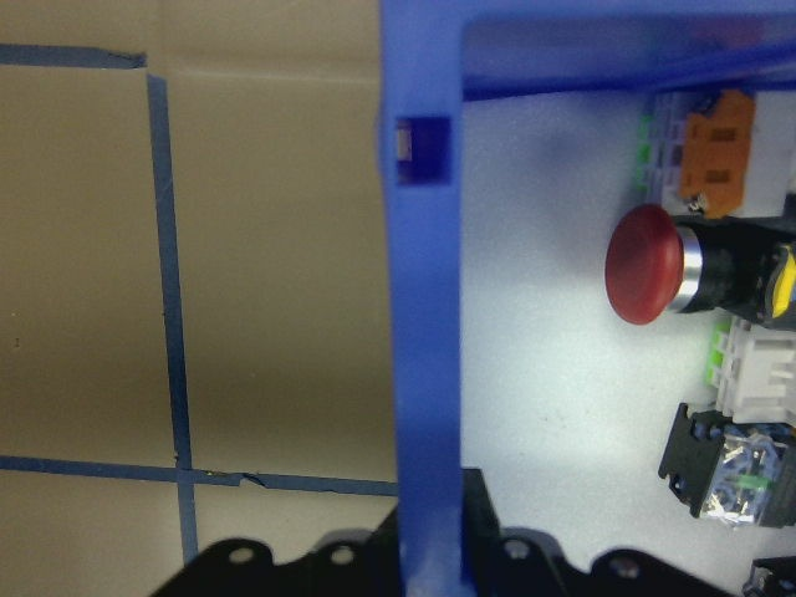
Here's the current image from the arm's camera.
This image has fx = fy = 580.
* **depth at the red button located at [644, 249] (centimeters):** 20.5
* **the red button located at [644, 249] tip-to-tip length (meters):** 0.043
